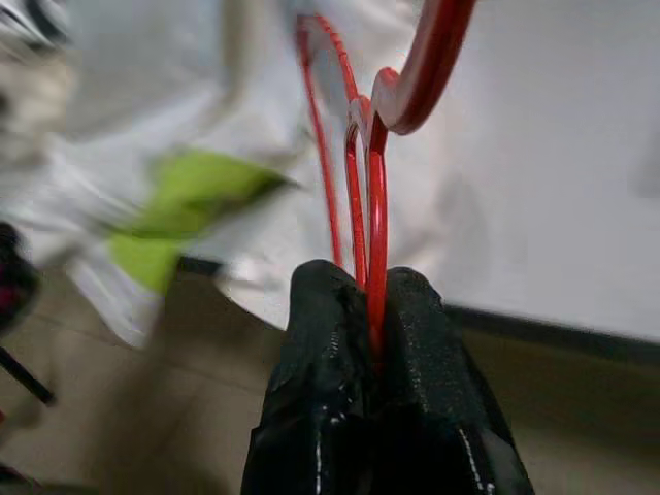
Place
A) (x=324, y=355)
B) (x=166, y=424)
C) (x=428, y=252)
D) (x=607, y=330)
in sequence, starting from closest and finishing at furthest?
(x=324, y=355)
(x=607, y=330)
(x=428, y=252)
(x=166, y=424)

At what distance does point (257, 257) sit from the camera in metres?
0.219

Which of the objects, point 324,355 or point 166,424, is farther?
point 166,424

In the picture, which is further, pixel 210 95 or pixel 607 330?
pixel 210 95

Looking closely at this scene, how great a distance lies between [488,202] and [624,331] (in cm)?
9.3

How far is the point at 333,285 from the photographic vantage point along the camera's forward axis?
0.249 feet

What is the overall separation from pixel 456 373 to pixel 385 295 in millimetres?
22

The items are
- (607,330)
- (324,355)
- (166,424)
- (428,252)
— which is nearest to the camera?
(324,355)

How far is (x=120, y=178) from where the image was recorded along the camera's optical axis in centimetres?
26.8

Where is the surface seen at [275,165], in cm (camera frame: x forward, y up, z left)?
(24.3, 4.7, 3.3)

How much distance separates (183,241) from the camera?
244 millimetres

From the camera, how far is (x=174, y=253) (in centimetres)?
24.0

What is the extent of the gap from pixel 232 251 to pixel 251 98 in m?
0.091

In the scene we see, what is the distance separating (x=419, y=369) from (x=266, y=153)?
0.651 feet

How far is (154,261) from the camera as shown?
0.809 ft

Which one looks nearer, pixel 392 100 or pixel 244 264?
pixel 392 100

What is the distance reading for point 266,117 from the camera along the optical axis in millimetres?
238

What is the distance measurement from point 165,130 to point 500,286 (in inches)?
8.28

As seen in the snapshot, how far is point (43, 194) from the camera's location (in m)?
0.297

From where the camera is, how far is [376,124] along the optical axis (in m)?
0.079

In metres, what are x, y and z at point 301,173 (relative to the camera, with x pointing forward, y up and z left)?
(0.246, 0.043, 0.018)

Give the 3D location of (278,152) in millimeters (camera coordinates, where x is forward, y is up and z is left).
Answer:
(240, 55, 31)

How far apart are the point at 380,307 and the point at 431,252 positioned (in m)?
0.136
